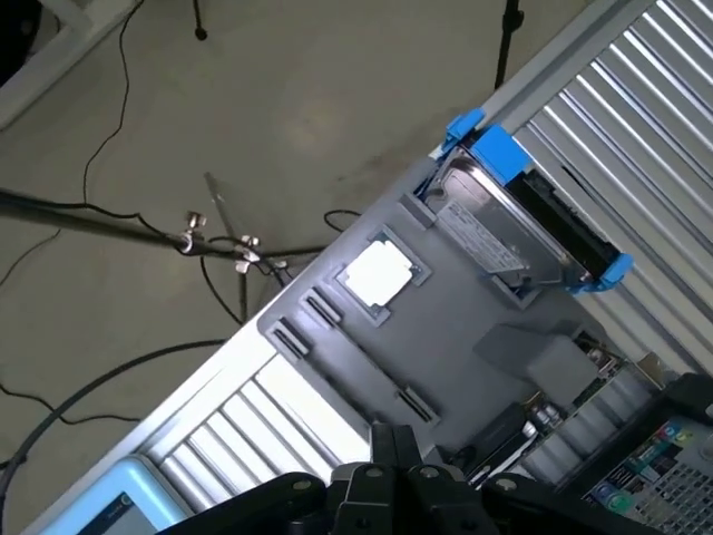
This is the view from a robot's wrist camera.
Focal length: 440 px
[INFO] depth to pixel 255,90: 125.4 centimeters
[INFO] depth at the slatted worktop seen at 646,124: 37.9 centimeters
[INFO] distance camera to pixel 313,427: 37.1 centimeters
